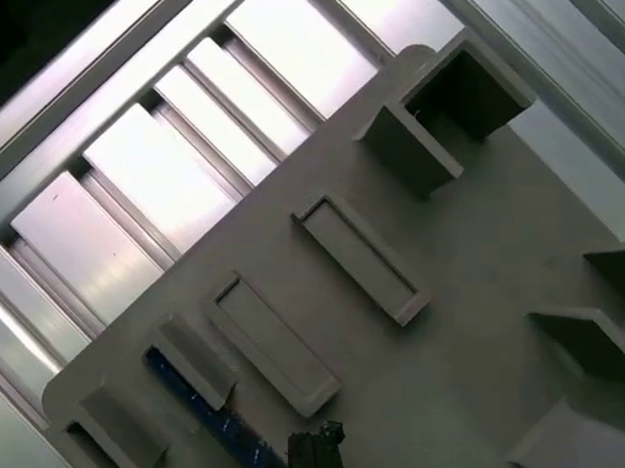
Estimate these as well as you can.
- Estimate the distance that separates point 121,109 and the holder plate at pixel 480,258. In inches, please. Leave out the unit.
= 6.1
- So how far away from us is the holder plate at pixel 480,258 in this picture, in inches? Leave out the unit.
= 7.6
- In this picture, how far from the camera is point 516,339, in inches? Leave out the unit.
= 7.5
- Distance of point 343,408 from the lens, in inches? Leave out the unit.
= 7.2
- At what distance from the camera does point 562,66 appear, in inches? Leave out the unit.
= 8.2
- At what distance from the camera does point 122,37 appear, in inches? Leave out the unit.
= 7.7
